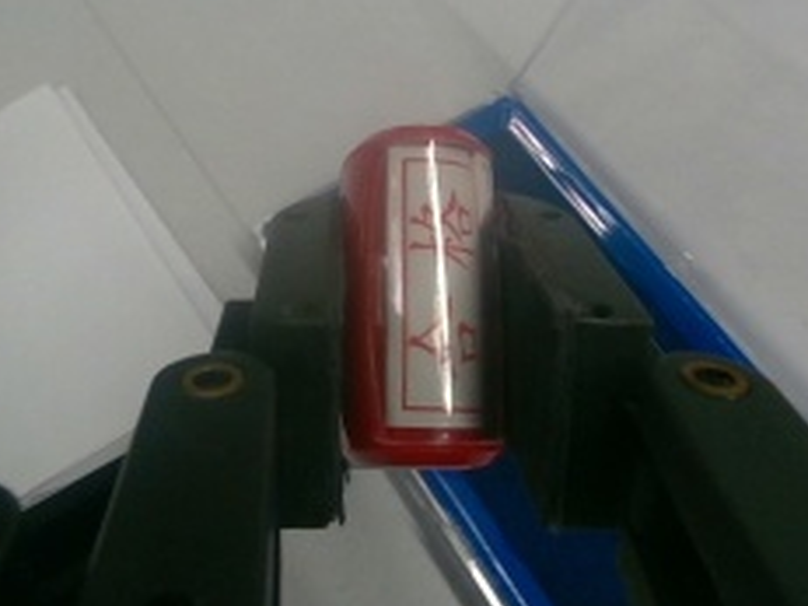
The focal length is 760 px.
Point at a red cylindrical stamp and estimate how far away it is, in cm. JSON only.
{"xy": [417, 176], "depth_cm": 9.7}
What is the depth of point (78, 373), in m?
0.189
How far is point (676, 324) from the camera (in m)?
0.186
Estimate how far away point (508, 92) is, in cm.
23.8
